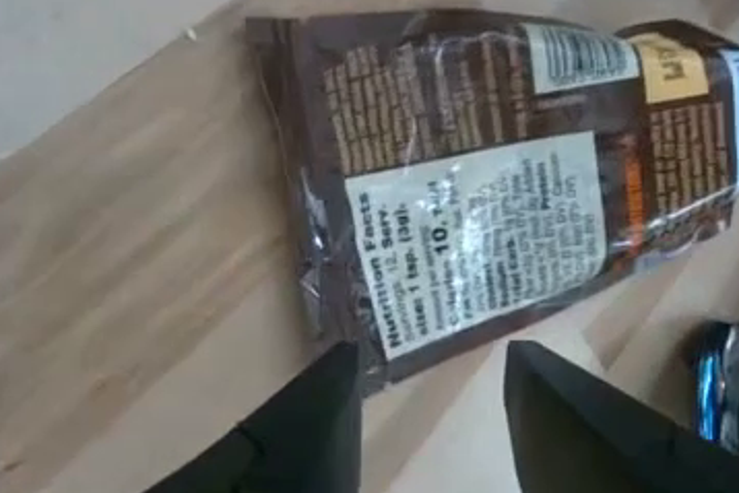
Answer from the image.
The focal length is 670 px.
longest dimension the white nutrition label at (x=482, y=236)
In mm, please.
59

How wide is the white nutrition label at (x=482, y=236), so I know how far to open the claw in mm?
40

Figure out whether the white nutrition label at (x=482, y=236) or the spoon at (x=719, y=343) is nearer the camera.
white nutrition label

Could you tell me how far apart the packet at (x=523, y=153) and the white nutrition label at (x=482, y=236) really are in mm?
22

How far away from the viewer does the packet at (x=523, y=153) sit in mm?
157

